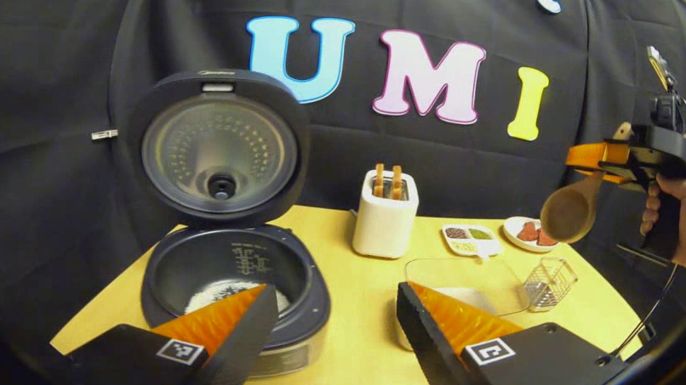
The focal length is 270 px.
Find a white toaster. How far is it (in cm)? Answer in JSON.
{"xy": [385, 223], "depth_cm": 53.1}
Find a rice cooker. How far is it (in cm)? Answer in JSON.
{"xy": [236, 278], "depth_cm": 40.0}
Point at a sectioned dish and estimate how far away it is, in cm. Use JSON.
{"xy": [470, 240], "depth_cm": 64.7}
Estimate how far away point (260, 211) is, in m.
0.388
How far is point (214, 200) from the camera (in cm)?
36.4
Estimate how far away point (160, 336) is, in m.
0.069
